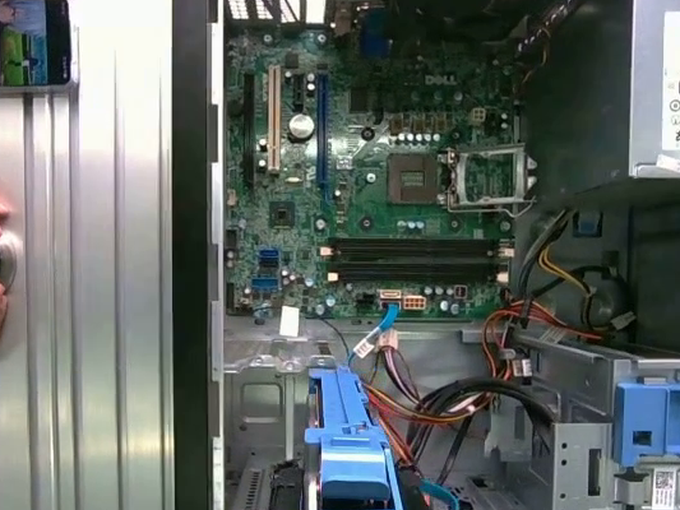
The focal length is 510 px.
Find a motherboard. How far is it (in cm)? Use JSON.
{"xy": [376, 189], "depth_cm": 42.5}
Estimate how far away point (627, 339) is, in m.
0.425
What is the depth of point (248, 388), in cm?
44.6
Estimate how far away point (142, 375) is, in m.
0.449
